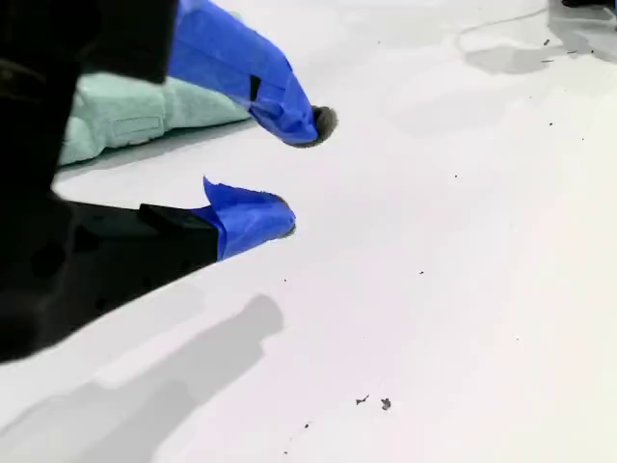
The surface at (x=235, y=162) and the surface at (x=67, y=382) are 12.8cm apart.
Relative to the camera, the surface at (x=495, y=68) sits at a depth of 31.8cm.
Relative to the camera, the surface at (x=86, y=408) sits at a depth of 12.3cm.
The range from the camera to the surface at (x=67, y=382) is 12.9cm.
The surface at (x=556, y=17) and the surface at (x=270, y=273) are 42.2cm apart.
